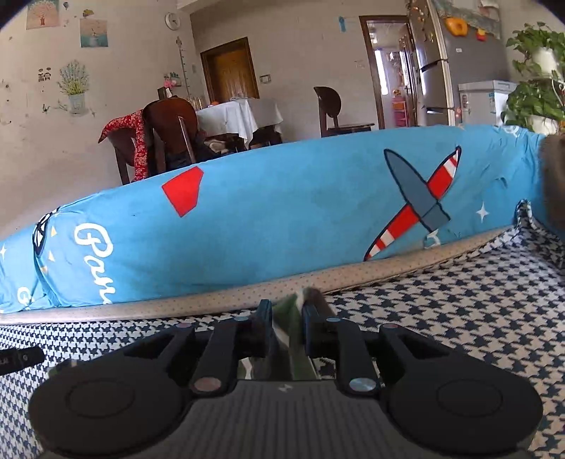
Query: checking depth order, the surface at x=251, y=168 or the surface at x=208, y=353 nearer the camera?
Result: The surface at x=208, y=353.
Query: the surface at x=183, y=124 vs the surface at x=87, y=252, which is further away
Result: The surface at x=183, y=124.
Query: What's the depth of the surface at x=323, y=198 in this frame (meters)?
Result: About 0.311 m.
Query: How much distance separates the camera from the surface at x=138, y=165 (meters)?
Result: About 1.290 m.
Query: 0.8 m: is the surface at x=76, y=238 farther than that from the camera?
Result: No.
